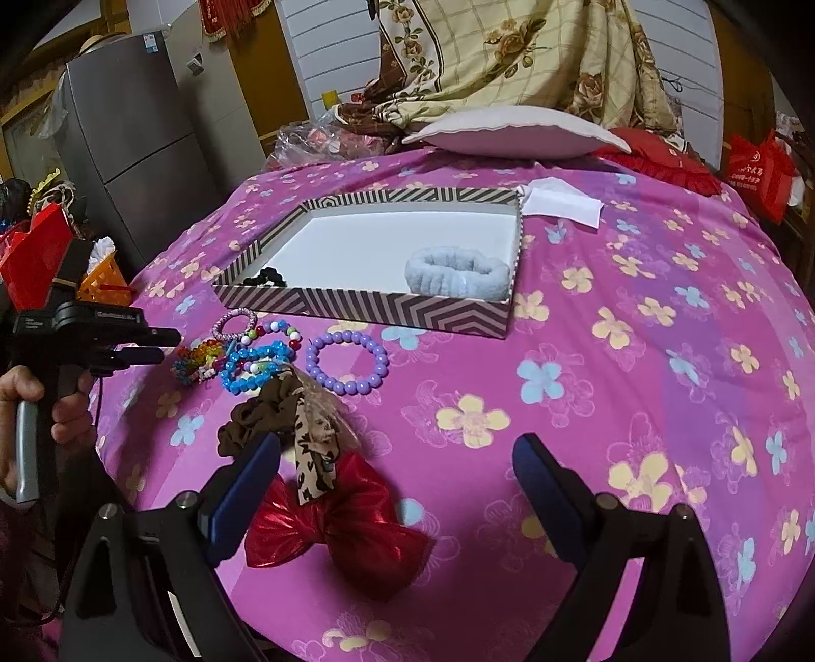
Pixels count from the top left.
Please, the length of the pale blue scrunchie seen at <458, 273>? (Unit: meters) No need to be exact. Estimated 0.08 m.
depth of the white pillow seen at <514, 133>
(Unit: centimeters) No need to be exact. Approximately 43 cm.
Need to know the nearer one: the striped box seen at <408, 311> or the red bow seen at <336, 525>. The red bow is nearer.
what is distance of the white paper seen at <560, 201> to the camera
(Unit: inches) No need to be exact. Depth: 13 in.
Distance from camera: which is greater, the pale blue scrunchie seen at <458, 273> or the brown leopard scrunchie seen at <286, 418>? The pale blue scrunchie is farther.
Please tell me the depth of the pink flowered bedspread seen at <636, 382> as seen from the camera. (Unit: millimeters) Depth: 174 mm.
